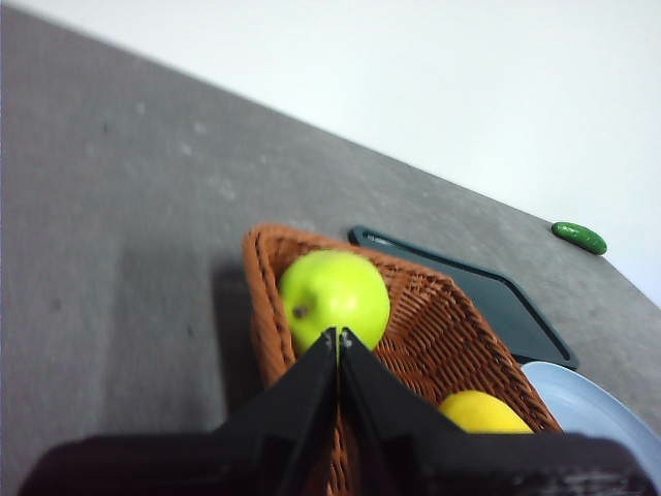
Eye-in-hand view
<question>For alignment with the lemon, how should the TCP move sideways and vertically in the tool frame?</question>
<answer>right by 7.9 centimeters; down by 10.8 centimeters</answer>
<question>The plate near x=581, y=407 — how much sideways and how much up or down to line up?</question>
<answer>right by 23.7 centimeters; down by 23.4 centimeters</answer>
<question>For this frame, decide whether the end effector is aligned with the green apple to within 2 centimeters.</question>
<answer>nope</answer>
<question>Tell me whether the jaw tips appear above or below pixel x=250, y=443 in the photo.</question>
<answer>above</answer>
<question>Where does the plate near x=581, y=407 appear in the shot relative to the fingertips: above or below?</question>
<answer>below</answer>
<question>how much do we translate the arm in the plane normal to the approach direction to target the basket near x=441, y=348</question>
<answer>right by 8.0 centimeters; down by 12.9 centimeters</answer>
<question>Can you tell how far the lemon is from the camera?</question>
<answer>26.6 centimeters</answer>
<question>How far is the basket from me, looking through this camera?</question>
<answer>36.5 centimeters</answer>
